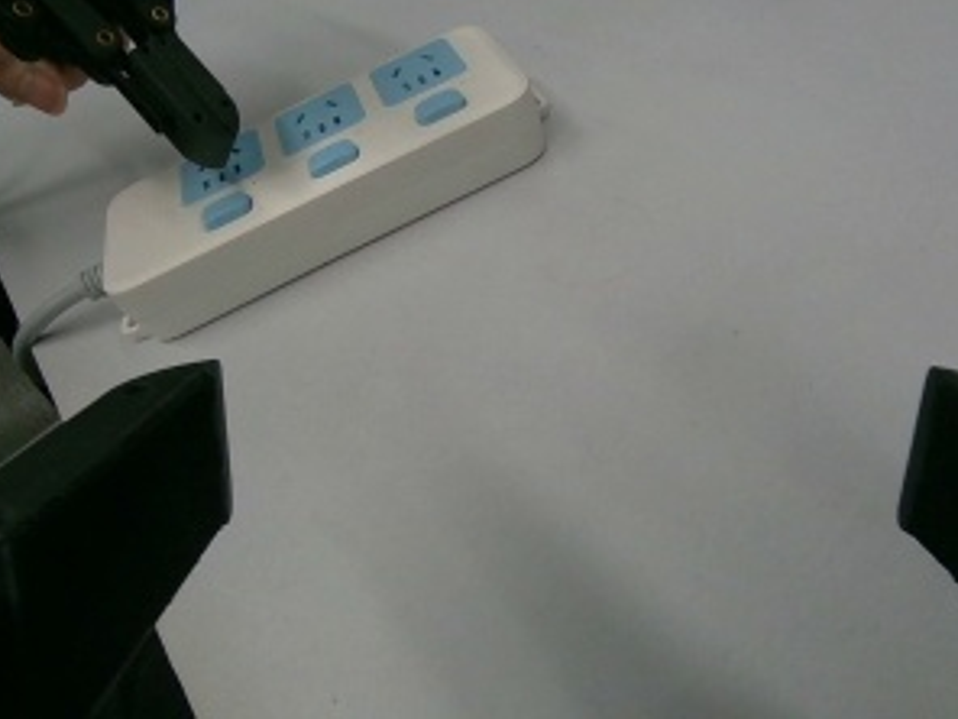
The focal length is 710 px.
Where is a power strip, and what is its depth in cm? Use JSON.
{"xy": [412, 134], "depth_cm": 24.6}
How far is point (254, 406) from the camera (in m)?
0.229
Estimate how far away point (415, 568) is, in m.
0.176
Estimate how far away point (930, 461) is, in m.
0.082
